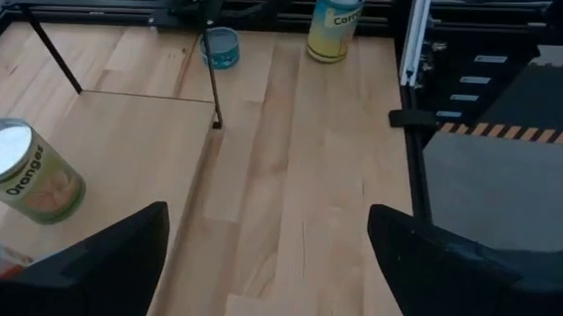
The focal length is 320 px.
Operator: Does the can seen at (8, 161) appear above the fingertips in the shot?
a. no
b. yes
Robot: b
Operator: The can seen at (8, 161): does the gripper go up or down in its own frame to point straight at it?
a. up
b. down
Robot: b
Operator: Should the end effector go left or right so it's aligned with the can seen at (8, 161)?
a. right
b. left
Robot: b
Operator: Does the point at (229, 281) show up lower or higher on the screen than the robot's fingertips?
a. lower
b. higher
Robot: a
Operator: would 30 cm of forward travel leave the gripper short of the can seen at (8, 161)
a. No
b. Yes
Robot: a
